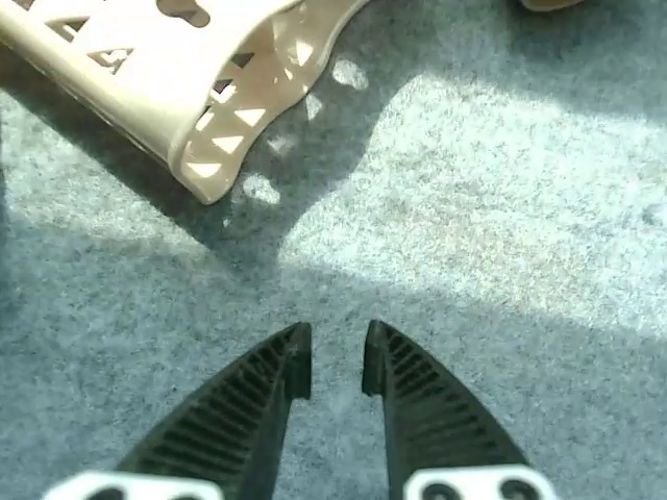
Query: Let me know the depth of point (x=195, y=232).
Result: 7.9 inches
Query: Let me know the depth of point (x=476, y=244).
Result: 8.5 inches
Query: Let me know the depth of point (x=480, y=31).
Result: 8.9 inches
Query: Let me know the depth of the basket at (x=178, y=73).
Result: 6.3 inches
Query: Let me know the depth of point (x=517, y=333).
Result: 8.4 inches
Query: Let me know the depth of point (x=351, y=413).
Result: 7.9 inches
